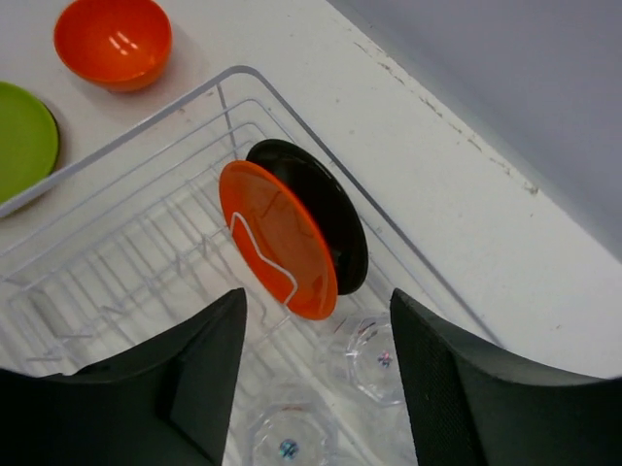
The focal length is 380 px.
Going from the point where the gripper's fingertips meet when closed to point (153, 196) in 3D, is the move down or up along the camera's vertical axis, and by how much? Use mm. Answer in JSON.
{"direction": "up", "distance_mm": 63}

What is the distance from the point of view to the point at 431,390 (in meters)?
0.093

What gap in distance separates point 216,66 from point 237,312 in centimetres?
40.4

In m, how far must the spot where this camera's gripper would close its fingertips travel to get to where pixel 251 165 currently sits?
0.157

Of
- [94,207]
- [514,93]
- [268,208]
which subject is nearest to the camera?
[268,208]

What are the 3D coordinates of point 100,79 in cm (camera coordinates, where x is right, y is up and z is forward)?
(-21.2, 15.6, 36.8)

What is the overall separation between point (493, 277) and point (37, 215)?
481 mm

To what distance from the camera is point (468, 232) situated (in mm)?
428

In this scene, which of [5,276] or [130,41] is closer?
[5,276]

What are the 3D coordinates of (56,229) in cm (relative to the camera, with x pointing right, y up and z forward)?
(-26.3, 1.0, 38.0)

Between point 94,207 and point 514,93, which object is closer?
point 94,207

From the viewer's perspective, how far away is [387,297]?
0.396 m

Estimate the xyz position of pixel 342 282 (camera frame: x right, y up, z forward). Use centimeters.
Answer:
(1.9, -3.5, 30.5)

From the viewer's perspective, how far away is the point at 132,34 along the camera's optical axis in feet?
1.341

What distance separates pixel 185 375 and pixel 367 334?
21.4 cm

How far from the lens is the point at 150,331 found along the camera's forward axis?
364 mm

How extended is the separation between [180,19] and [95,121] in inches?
6.42

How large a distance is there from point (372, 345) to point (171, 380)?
224mm

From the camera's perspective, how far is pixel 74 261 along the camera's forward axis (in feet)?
1.225

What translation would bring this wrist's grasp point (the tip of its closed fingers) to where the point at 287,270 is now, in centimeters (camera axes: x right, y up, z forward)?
(-2.5, -0.9, 17.7)

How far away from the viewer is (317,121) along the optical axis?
1.454 feet

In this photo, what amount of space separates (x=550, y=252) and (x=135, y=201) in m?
0.460

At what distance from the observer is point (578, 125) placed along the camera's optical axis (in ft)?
1.293

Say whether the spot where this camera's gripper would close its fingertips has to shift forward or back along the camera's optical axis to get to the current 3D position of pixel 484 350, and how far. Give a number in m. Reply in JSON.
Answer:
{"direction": "back", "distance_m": 0.064}

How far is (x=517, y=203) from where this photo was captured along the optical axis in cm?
44.4

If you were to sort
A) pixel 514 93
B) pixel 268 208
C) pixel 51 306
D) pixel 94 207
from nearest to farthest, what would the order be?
pixel 268 208, pixel 51 306, pixel 94 207, pixel 514 93
